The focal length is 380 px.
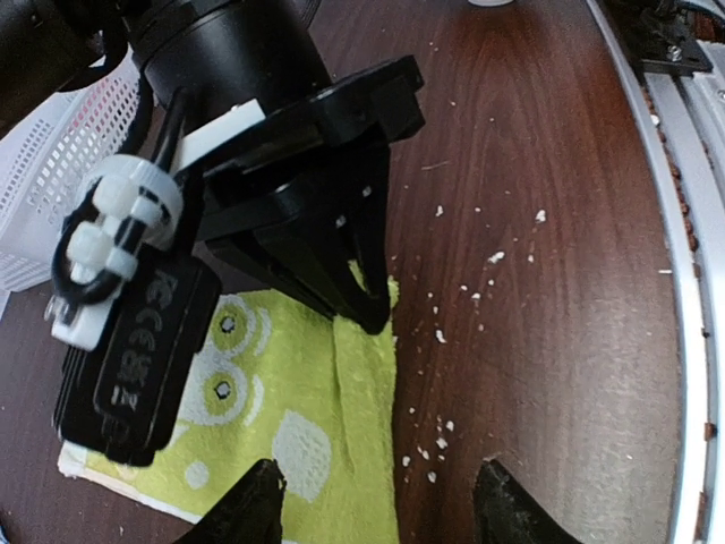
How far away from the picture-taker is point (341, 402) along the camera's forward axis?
15.7cm

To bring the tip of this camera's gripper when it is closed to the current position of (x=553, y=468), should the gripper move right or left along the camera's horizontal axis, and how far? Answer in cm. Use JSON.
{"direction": "right", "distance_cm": 7.1}

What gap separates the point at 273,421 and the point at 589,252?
16.9cm

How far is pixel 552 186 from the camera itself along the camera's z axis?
0.182m

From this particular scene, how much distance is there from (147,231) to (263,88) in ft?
0.176

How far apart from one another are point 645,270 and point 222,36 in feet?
0.627

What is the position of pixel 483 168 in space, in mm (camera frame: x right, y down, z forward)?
(62, -64, 200)

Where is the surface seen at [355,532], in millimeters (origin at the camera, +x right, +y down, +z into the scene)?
(-7, 100, 132)

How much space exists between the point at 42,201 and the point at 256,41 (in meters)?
0.289

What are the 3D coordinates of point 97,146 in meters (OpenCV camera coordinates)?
(-0.282, -0.140, 0.305)

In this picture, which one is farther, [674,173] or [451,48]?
[451,48]

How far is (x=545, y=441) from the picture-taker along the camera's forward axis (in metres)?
0.134

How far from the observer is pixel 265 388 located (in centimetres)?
17.5

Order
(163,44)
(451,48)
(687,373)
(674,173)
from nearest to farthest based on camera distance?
(163,44), (687,373), (674,173), (451,48)

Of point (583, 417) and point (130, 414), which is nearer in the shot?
point (130, 414)

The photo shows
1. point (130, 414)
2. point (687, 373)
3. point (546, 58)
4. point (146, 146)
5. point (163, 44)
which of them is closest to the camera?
point (130, 414)

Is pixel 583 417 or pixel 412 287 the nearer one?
pixel 583 417

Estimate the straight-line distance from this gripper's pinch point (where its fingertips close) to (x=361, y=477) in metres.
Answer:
0.053

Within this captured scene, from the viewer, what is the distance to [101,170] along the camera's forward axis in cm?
6.8

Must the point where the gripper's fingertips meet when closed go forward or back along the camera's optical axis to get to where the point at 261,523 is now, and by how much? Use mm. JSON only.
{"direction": "back", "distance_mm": 17}

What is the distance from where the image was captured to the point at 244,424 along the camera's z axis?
171 mm

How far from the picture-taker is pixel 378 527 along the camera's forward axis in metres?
0.128

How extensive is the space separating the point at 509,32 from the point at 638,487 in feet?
1.047

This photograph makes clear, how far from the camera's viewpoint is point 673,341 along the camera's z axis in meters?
0.130

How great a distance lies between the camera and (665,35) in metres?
0.190

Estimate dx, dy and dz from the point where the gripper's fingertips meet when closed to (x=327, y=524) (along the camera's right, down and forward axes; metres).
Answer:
(-0.020, 0.047, 0.044)

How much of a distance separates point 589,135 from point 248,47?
0.190 metres
